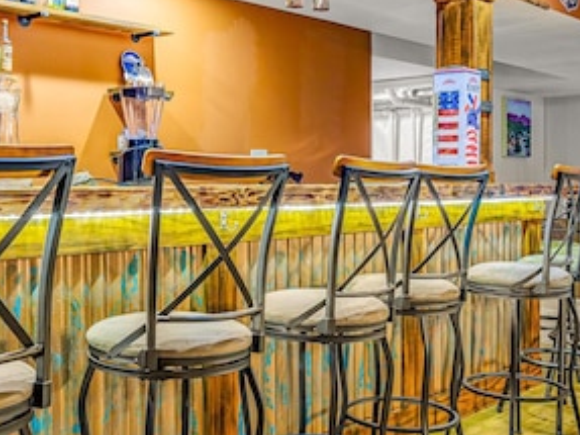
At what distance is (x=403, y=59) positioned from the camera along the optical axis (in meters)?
7.85

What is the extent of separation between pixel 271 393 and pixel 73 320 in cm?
94

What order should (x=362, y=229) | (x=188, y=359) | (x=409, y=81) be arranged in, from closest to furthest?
(x=188, y=359)
(x=362, y=229)
(x=409, y=81)

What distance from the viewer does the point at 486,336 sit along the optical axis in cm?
436

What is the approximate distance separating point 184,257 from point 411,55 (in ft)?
18.7

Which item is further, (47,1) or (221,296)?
(47,1)

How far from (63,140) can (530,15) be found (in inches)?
125

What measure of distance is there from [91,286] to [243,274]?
63 centimetres

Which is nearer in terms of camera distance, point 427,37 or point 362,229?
point 362,229

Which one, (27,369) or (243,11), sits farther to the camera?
(243,11)

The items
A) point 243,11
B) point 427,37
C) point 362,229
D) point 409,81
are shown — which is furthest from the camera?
point 409,81

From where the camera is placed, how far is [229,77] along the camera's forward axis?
5.82 meters

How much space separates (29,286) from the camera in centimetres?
217

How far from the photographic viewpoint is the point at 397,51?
774 centimetres

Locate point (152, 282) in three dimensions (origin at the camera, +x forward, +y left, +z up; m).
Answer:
(1.82, 0.30, -0.14)

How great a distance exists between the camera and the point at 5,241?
1.51m

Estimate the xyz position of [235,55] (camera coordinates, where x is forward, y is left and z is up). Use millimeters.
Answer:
(5867, 392, 1150)

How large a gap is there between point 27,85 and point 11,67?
21cm

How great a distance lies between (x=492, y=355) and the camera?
4418 millimetres

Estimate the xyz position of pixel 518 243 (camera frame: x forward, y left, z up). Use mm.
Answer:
(4610, -1209, -137)

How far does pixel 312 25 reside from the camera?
6.51 meters

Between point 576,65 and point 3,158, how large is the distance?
7581 millimetres

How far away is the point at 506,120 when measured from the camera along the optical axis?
11.0 m
